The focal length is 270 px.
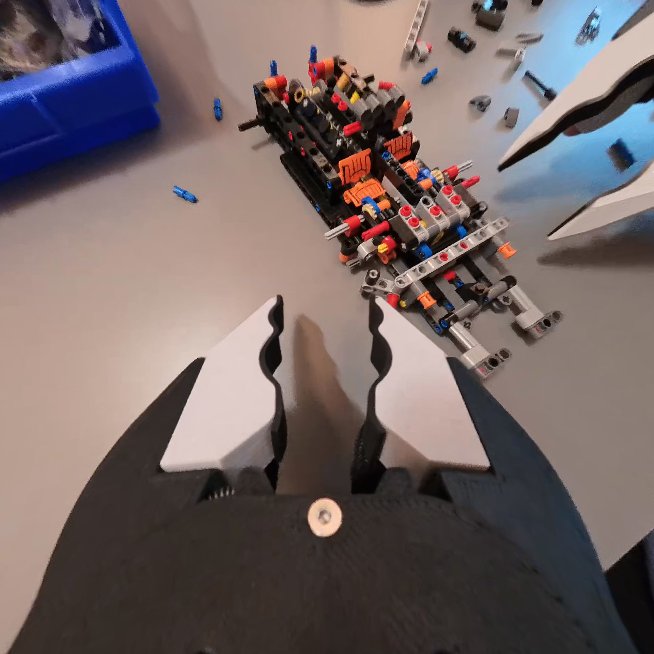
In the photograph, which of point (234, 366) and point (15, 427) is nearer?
point (234, 366)

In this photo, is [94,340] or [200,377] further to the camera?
[94,340]

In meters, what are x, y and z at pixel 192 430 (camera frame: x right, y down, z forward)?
(-0.034, 0.026, 0.069)

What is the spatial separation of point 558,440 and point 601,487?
3.1 centimetres

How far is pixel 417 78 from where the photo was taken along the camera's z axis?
238 mm

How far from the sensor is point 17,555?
0.447 feet

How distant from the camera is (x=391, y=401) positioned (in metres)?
0.076

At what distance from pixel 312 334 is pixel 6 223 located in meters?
0.223

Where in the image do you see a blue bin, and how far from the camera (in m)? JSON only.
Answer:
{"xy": [71, 99], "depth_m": 0.163}

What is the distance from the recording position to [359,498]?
0.170ft

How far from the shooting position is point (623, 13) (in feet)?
0.894

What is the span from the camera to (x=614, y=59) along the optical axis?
0.138 meters

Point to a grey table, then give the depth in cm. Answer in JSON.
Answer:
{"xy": [106, 283], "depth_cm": 17.8}

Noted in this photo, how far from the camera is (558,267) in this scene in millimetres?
191

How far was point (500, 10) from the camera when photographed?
266 mm

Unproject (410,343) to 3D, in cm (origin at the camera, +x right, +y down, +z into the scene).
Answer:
(3.0, 0.6, 9.9)

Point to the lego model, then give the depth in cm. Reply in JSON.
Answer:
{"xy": [382, 198], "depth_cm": 18.4}

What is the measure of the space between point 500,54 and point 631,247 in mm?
207

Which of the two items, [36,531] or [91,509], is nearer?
[91,509]

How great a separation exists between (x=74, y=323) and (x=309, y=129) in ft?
0.638
